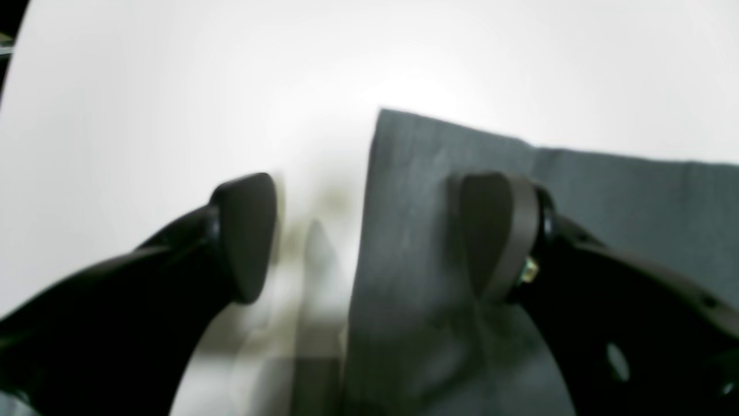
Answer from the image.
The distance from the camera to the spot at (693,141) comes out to 138 mm.
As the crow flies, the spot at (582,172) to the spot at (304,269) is 131 mm.
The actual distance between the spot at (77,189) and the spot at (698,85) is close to 291 mm.
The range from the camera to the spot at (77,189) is 148 mm.
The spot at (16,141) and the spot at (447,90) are 211 mm apart.
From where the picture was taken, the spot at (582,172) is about 140 mm away.
